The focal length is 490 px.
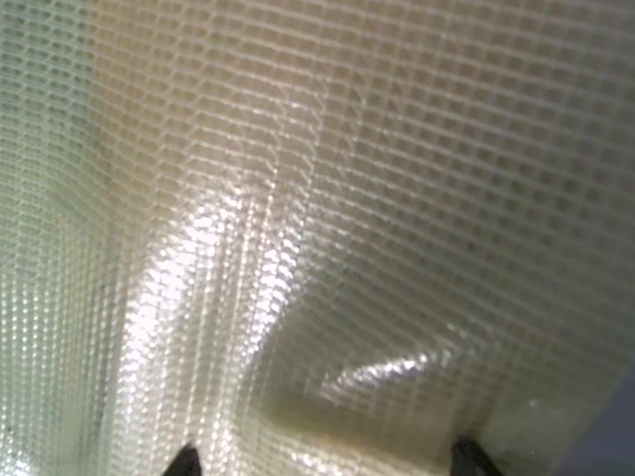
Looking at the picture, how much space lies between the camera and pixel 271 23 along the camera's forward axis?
3.30 inches

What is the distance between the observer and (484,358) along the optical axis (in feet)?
0.30

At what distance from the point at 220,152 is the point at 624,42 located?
0.07m

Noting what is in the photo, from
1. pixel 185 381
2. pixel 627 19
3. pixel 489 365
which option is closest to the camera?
pixel 627 19

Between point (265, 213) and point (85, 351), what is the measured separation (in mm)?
61

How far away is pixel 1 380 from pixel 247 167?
0.10m

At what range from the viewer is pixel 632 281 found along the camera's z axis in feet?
0.27

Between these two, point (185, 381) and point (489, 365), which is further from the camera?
point (185, 381)

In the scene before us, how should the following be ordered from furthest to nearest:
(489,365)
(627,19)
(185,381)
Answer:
(185,381) > (489,365) > (627,19)

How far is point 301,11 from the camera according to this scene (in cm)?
8.2

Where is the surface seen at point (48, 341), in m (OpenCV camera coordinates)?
(-0.068, 0.024, 0.125)

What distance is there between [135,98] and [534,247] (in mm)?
80

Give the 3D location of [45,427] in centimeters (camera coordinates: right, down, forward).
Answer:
(-7.2, 4.6, 13.5)

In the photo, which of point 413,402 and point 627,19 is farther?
point 413,402

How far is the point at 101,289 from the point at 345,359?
0.193 feet

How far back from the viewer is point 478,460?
0.09 metres

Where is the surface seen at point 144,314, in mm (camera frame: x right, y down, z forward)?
(-39, 16, 112)

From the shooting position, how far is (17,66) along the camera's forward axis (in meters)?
0.10

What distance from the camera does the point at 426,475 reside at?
0.344 ft

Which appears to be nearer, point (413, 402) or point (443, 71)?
point (443, 71)

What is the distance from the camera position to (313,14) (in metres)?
0.08

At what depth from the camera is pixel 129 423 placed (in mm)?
124
